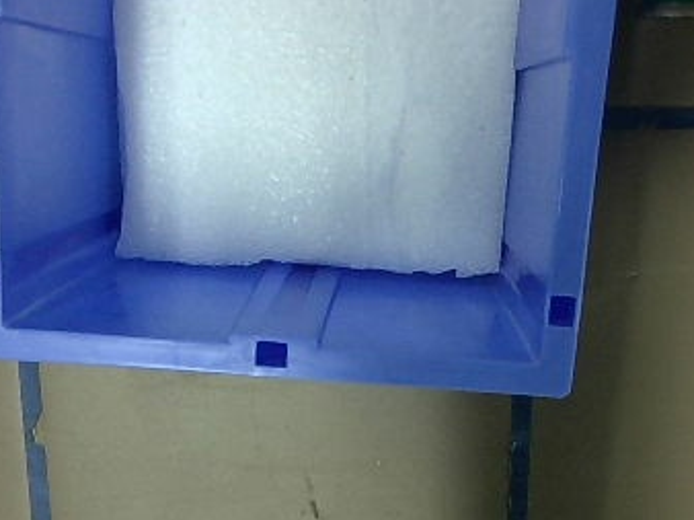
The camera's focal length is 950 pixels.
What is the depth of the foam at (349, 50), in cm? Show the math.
True size ~ 15.9 cm
Edges: (118, 46), (512, 54)
Size in pixels = sqrt((512 - 118)**2 + (54 - 46)**2) = 394 px
Depth = focal length * true size / size in pixels = 950 * 15.9 / 394 = 38.3 cm
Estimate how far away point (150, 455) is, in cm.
46.9
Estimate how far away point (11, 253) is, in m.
0.315
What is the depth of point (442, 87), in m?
0.390
